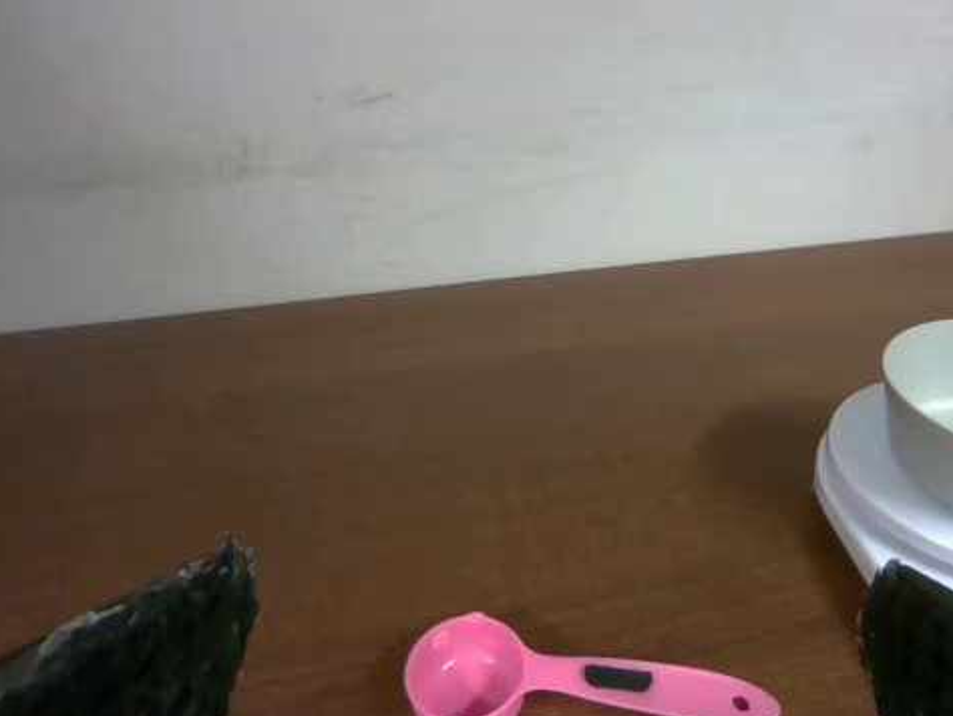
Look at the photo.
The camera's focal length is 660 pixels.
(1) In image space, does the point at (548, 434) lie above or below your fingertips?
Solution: Above
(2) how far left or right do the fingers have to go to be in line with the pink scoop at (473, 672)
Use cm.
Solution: Left 3.8 centimeters
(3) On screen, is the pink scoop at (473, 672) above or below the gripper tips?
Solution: Below
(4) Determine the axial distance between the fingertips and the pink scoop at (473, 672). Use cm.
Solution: 10.9 centimeters
